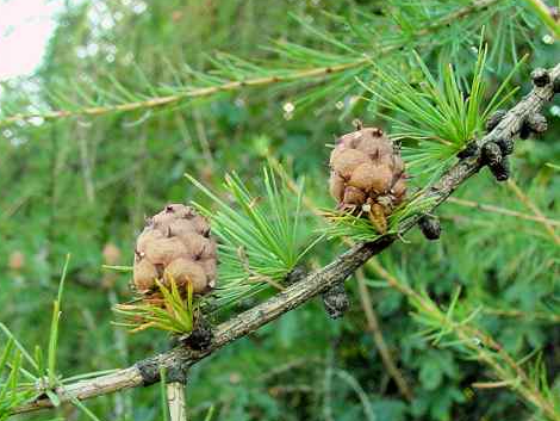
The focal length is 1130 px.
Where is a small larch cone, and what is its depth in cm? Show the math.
Position in the image: (367, 175)
Opposite edges: (358, 127), (379, 231)
Apparent size = √((379 - 358)² + (231 - 127)²) = 106 px
Real size ≈ 2.8 cm
Distance from the camera = focal length · real size / apparent size = 1130 · 2.8 / 106 = 29.8 cm
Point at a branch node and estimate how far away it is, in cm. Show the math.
Position in the image: (495, 160)
Opposite edges: (486, 143), (505, 179)
Apparent size = √((505 - 486)² + (179 - 143)²) = 41 px
Real size ≈ 1.1 cm
Distance from the camera = focal length · real size / apparent size = 1130 · 1.1 / 41 = 30.3 cm
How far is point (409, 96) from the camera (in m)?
0.313
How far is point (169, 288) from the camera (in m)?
0.293
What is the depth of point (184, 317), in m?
0.286
